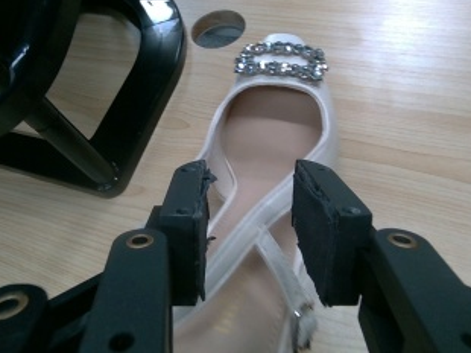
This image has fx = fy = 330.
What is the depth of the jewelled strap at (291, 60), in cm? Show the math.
Real span: about 5.4 cm
Endpoints: (238, 56), (326, 64)
Apparent span = sqrt((326 - 238)^2 + (64 - 56)^2) = 88 px
Distance from the camera = focal length * real span / apparent span = 330 * 5.4 / 88 = 20.3 cm
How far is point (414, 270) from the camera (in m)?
0.06
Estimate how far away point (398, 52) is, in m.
0.24
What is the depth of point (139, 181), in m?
0.23
